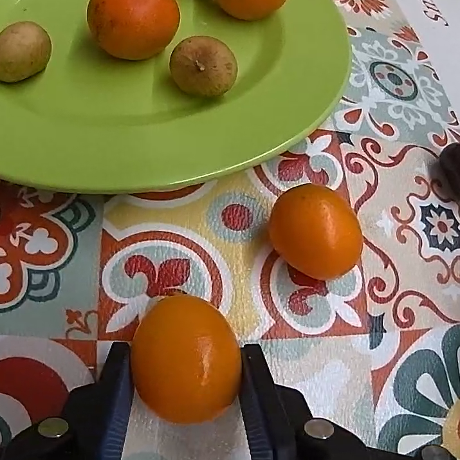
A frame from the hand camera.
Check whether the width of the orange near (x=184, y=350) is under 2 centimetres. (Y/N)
N.
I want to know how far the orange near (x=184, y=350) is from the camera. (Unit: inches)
4.2 inches.
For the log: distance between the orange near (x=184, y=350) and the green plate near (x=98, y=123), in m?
0.095 metres.
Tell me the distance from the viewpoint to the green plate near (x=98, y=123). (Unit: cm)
14.8 centimetres.
